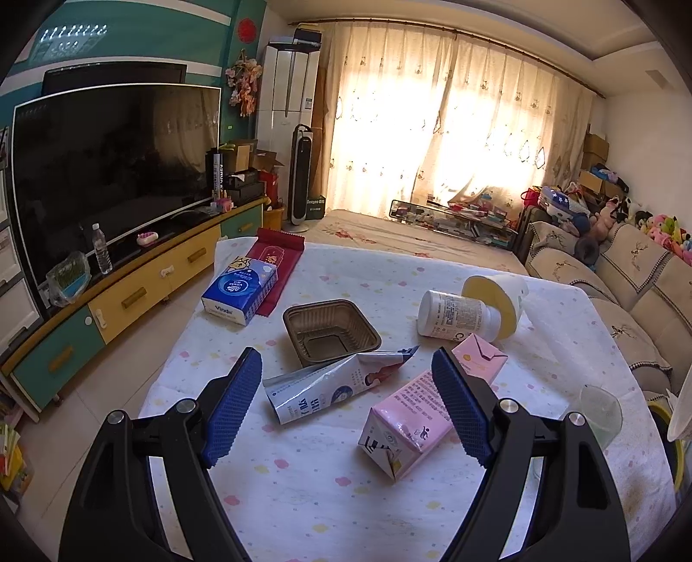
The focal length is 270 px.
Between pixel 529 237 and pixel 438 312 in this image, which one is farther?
pixel 529 237

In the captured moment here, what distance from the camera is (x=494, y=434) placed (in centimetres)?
5.9

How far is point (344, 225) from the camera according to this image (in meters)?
2.121

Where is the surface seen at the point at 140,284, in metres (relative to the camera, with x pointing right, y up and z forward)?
(-0.983, 0.002, 1.019)

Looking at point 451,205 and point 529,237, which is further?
point 451,205

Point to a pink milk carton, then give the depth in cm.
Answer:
(428, 407), 13.3 cm

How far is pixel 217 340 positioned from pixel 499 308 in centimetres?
28.0

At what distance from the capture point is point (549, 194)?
1.685m

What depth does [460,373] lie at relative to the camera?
3.43 inches

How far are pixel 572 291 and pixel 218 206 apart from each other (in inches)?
71.09

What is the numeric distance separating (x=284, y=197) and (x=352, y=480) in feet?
7.903

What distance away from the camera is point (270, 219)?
2.107m

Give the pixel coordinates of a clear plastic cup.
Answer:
(601, 411)

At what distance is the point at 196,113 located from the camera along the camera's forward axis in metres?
1.277

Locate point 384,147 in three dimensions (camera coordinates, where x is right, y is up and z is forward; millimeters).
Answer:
(414, 1387, 2411)

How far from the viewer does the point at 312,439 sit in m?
0.158

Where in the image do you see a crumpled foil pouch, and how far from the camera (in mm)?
(329, 389), 172 mm

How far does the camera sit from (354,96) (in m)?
2.193

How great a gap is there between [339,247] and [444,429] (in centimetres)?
27.7

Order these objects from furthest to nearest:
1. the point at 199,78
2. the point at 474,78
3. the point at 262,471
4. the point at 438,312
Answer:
the point at 474,78 > the point at 199,78 > the point at 438,312 > the point at 262,471
